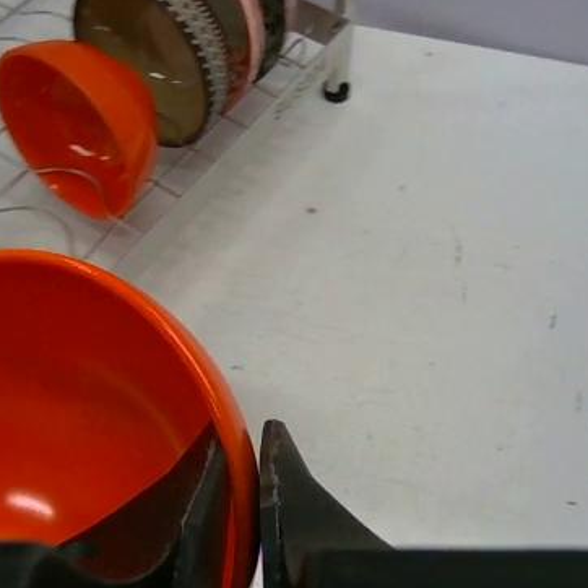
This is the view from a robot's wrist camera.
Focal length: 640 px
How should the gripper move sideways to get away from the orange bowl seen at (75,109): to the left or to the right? Right.
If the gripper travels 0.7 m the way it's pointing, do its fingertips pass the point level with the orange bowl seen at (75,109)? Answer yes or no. Yes.
